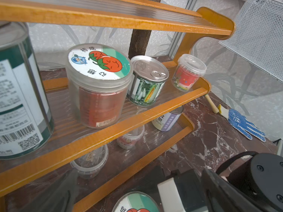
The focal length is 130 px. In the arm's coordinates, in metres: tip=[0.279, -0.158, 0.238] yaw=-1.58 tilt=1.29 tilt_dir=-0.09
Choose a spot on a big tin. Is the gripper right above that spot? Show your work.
Big tin: at (0, 101)
Going straight down, the gripper lands at: (112, 211)
Error right in the picture ≈ -0.109 m
Error up in the picture ≈ 0.036 m
Picture right, in the arm's axes = (cos(yaw), sin(yaw)) = (cos(-1.58), sin(-1.58)) = (-0.009, -1.000)
Picture up, in the arm's axes = (-sin(yaw), cos(yaw)) = (1.000, -0.009)
Move = error right × picture right + error up × picture up = -0.109 × (-0.009, -1.000) + 0.036 × (1.000, -0.009) = (0.037, 0.109) m
Target = tip + move = (0.279, -0.158) + (0.037, 0.109) = (0.316, -0.049) m
Length of the move = √(0.037² + 0.109²) = 0.115 m
Lined up (within 0.02 m)? 0.115 ≥ 0.02, so no
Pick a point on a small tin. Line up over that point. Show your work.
Small tin: at (166, 119)
Going straight down, the gripper lands at: (112, 211)
Error right in the picture ≈ 0.129 m
Error up in the picture ≈ 0.205 m
Picture right, in the arm's axes = (cos(yaw), sin(yaw)) = (cos(-1.58), sin(-1.58)) = (-0.009, -1.000)
Picture up, in the arm's axes = (-sin(yaw), cos(yaw)) = (1.000, -0.009)
Move = error right × picture right + error up × picture up = 0.129 × (-0.009, -1.000) + 0.205 × (1.000, -0.009) = (0.204, -0.131) m
Target = tip + move = (0.279, -0.158) + (0.204, -0.131) = (0.483, -0.289) m
Length of the move = √(0.204² + (-0.131)²) = 0.242 m
Lined up before the move (within 0.02 m)? 0.242 ≥ 0.02, so no
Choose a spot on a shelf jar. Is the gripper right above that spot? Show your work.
Shelf jar: at (99, 85)
Going straight down, the gripper lands at: (112, 211)
Error right in the picture ≈ -0.046 m
Error up in the picture ≈ 0.081 m
Picture right, in the arm's axes = (cos(yaw), sin(yaw)) = (cos(-1.58), sin(-1.58)) = (-0.009, -1.000)
Picture up, in the arm's axes = (-sin(yaw), cos(yaw)) = (1.000, -0.009)
Move = error right × picture right + error up × picture up = -0.046 × (-0.009, -1.000) + 0.081 × (1.000, -0.009) = (0.081, 0.045) m
Target = tip + move = (0.279, -0.158) + (0.081, 0.045) = (0.360, -0.113) m
Length of the move = √(0.081² + 0.045²) = 0.093 m
Lined up (within 0.02 m)? 0.093 ≥ 0.02, so no
